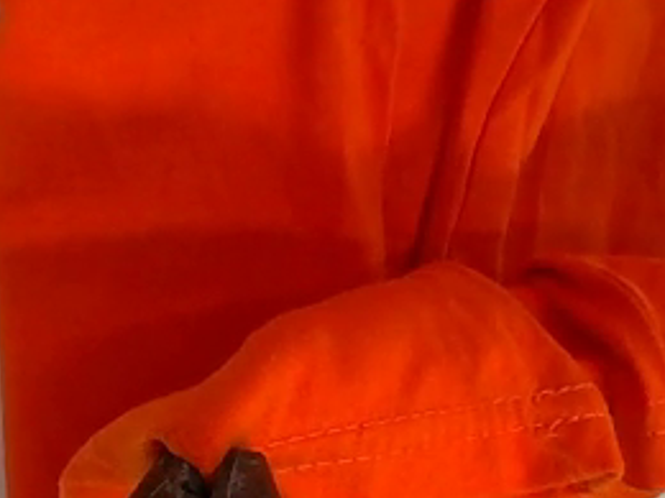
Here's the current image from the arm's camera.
[request] How much deeper does the spot at (285, 200) sit in the image than the spot at (52, 185)?
[reply] That's about 3.2 cm.
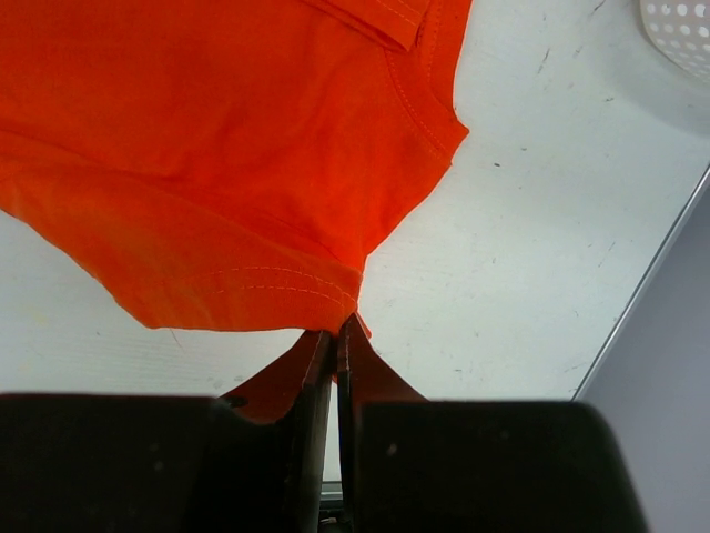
[request] How much deeper does the spot at (130, 347) sit in the image than the spot at (234, 68)?
[reply] That's about 5.7 cm.
